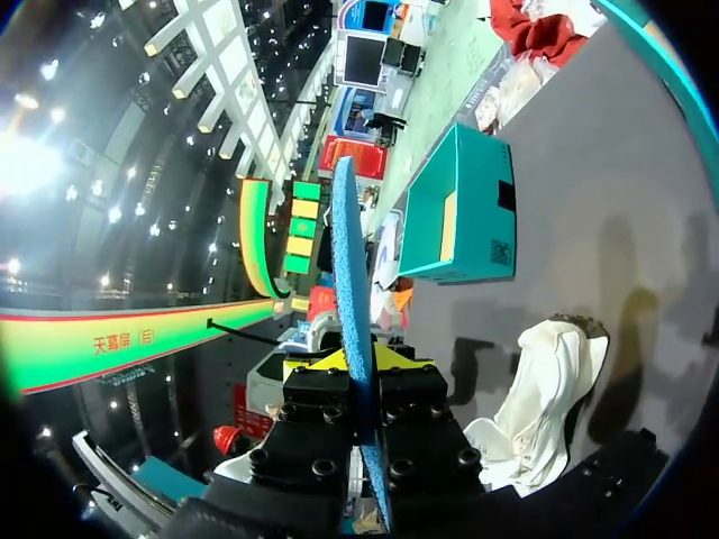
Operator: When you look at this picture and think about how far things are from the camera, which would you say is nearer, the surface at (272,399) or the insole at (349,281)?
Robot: insole at (349,281)
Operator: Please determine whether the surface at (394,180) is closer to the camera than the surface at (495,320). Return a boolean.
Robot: False
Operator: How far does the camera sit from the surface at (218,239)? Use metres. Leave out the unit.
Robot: 6.8
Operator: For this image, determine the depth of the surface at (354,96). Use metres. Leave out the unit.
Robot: 7.2
